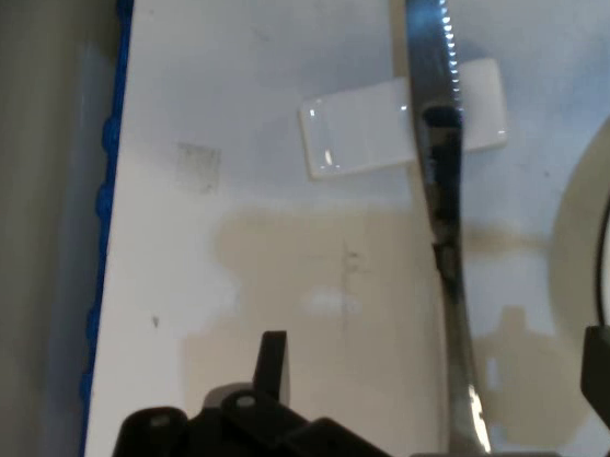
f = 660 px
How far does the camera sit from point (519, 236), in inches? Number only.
9.9
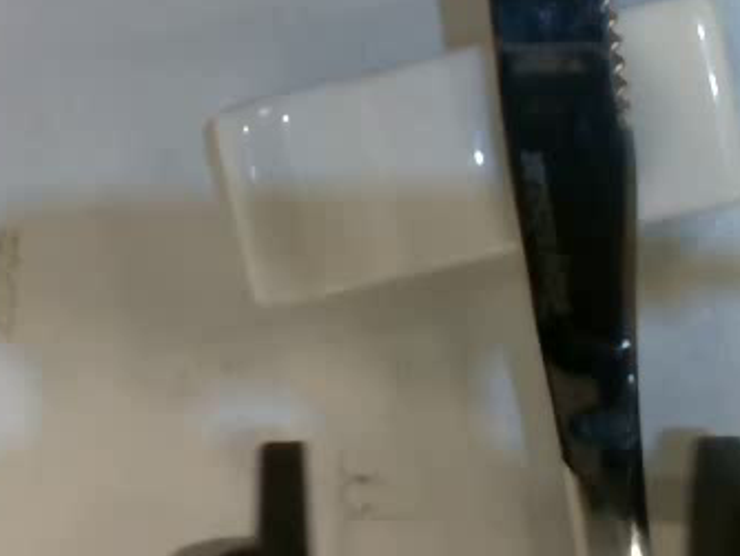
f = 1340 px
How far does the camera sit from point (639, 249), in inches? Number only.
8.4
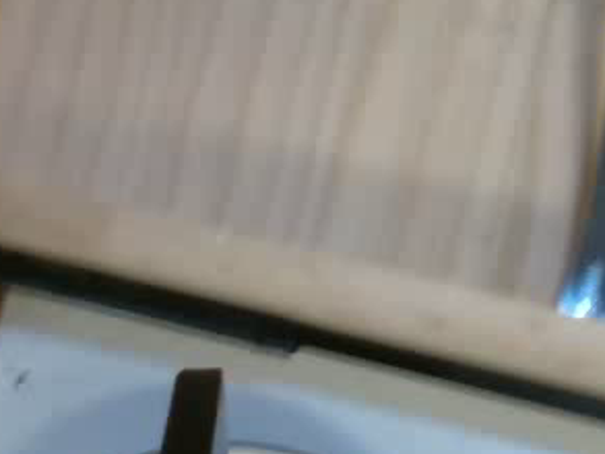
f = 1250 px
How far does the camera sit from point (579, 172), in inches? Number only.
17.1
